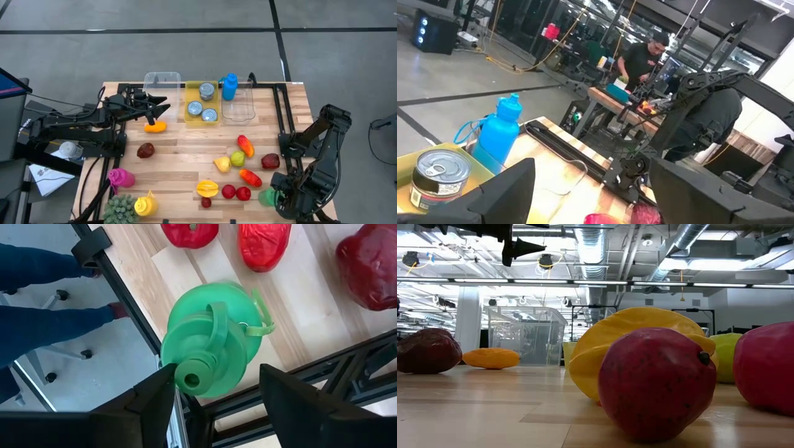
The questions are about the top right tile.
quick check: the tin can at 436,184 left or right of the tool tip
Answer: left
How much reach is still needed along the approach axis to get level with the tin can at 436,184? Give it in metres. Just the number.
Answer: 0.205
